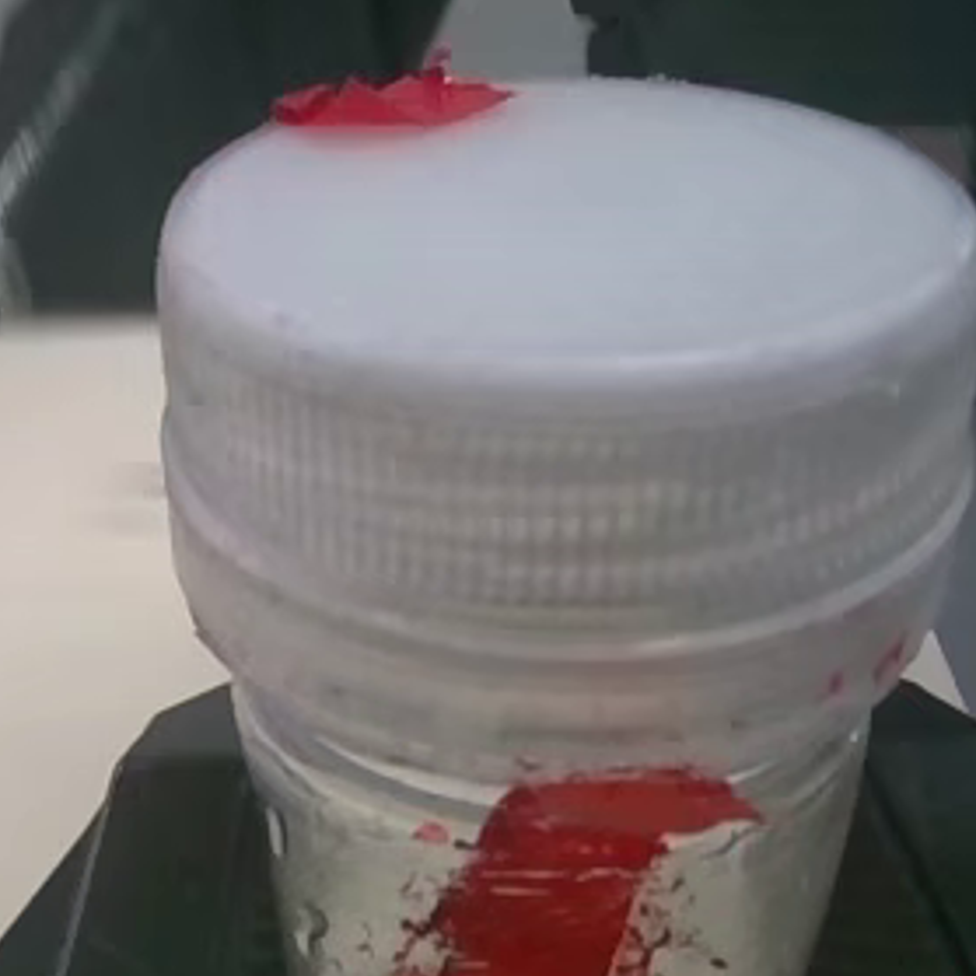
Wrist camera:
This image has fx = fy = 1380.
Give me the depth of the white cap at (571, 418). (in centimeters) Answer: 5.0
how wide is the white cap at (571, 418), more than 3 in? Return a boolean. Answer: False
